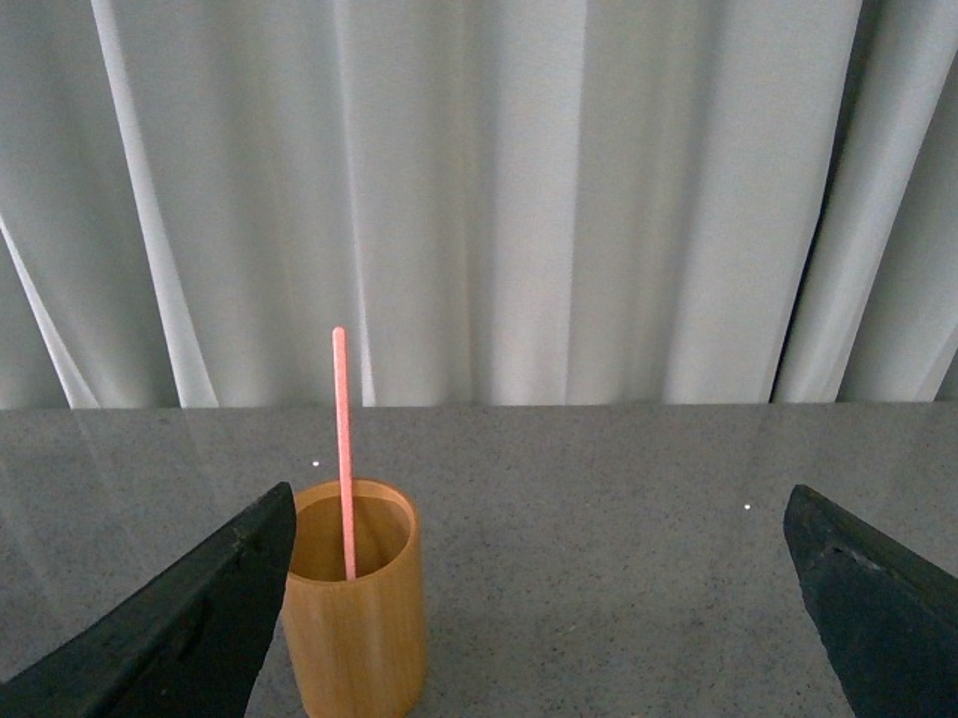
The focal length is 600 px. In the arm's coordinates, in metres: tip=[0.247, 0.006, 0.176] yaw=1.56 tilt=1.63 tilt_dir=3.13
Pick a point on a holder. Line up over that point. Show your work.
Holder: pixel (355, 620)
Going straight down, the gripper lands: below the picture
Gap right in the picture ~ -0.073 m
Gap up in the picture ~ 0.126 m
Picture right, in the arm's axes = (cos(yaw), sin(yaw)) = (cos(1.56), sin(1.56)) = (0.011, 1.000)
Picture up, in the arm's axes = (-sin(yaw), cos(yaw)) = (-1.000, 0.011)
Move = gap right * picture right + gap up * picture up = -0.073 * (0.011, 1.000) + 0.126 * (-1.000, 0.011) = (-0.127, -0.072) m
Goal = tip + move = (0.247, 0.006) + (-0.127, -0.072) = (0.120, -0.066) m
Length of the move = sqrt((-0.127)**2 + (-0.072)**2) = 0.146 m
Lined up before the move (within 0.02 m)? 0.146 >= 0.02, so no
